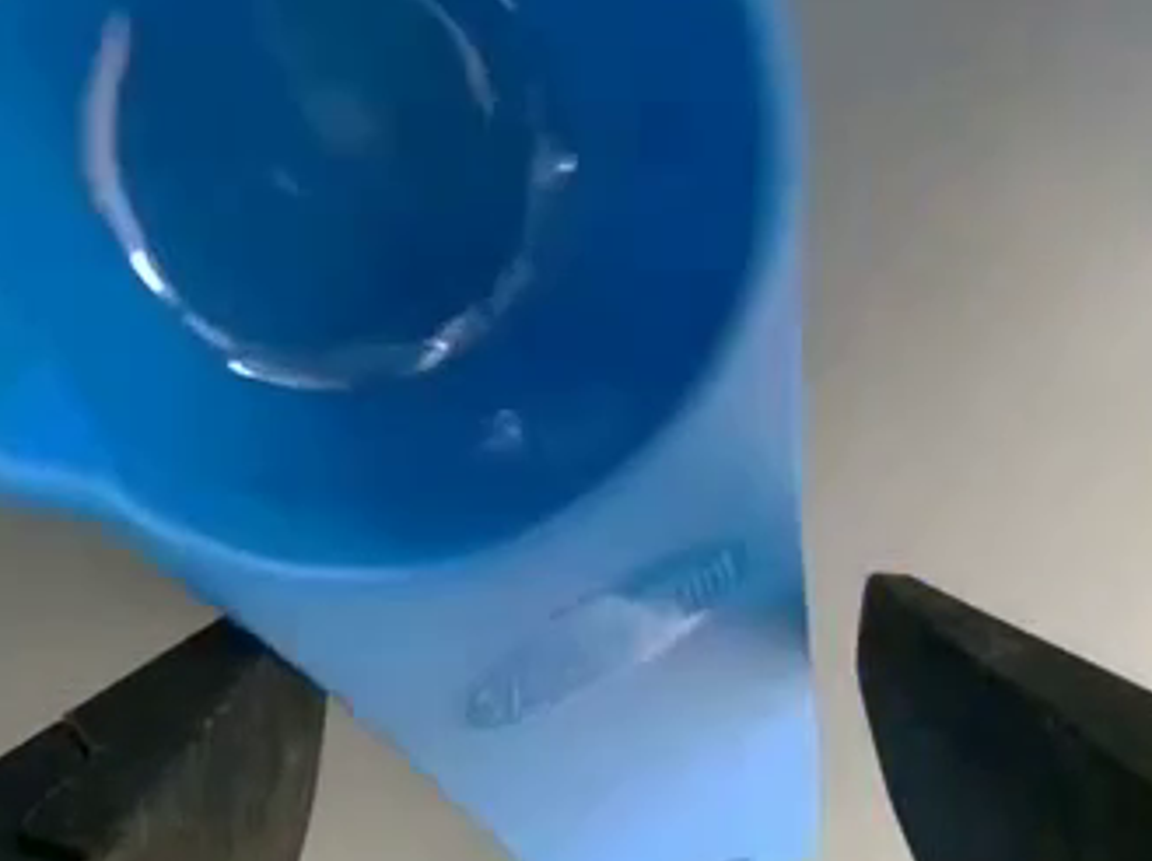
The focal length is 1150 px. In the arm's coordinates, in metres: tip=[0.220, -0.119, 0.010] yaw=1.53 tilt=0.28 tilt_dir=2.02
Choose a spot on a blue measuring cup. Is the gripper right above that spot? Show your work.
Blue measuring cup: at (355, 89)
Spot straight below the gripper: (627, 639)
Error right in the image ≈ -0.024 m
Error up in the image ≈ 0.050 m
Image right, in the arm's axes = (cos(yaw), sin(yaw)) = (cos(1.53), sin(1.53)) = (0.041, 0.999)
Image up, in the arm's axes = (-sin(yaw), cos(yaw)) = (-0.999, 0.041)
Move = error right × image right + error up × image up = -0.024 × (0.041, 0.999) + 0.050 × (-0.999, 0.041) = (-0.051, -0.022) m
Target = tip + move = (0.220, -0.119) + (-0.051, -0.022) = (0.169, -0.141) m
Length of the move = √((-0.051)² + (-0.022)²) = 0.056 m
Lined up (within 0.02 m)? 0.056 ≥ 0.02, so no
